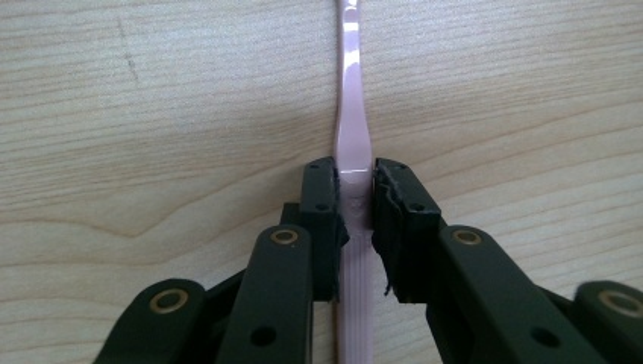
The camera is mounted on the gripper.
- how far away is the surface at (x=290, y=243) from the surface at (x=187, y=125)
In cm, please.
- 5.6 centimetres.
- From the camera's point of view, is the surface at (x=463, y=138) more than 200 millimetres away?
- No.
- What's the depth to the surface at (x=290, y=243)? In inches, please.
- 2.6 inches.
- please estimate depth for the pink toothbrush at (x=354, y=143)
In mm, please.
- 99 millimetres.
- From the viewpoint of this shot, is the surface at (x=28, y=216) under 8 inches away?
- Yes.
